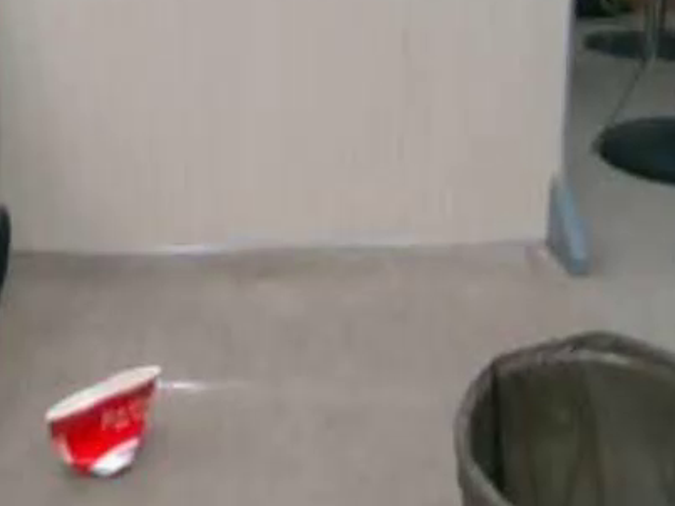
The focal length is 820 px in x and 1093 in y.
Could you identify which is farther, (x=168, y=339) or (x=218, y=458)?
(x=168, y=339)

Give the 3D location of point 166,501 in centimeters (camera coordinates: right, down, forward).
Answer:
(-20.8, 22.6, 98.4)

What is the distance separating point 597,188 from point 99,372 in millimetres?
1218

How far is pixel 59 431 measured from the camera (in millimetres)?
975

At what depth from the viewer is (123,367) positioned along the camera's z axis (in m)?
1.230

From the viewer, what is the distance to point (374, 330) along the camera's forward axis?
4.460 ft

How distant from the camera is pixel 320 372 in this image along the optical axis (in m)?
1.244

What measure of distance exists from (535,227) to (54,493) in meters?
1.028

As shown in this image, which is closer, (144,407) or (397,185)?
(144,407)

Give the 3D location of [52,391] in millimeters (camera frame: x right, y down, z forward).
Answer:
(-416, 151, 1168)

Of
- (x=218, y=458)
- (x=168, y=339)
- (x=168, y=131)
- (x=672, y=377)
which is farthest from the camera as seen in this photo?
(x=168, y=131)

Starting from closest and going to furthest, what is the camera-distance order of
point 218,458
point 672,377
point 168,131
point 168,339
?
1. point 672,377
2. point 218,458
3. point 168,339
4. point 168,131

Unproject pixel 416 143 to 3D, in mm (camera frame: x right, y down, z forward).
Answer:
(145, -157, 1591)

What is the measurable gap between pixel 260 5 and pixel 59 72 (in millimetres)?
384

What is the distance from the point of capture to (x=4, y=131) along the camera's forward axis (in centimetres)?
149.6

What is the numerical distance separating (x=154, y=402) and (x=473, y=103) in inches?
30.05

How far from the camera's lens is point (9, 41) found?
1.457 meters

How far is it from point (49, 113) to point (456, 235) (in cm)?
80.2

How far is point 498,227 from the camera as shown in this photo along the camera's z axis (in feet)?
5.412

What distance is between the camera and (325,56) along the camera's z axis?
1531mm

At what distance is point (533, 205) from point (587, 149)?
591mm

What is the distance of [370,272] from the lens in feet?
5.047

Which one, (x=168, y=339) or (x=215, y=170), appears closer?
(x=168, y=339)
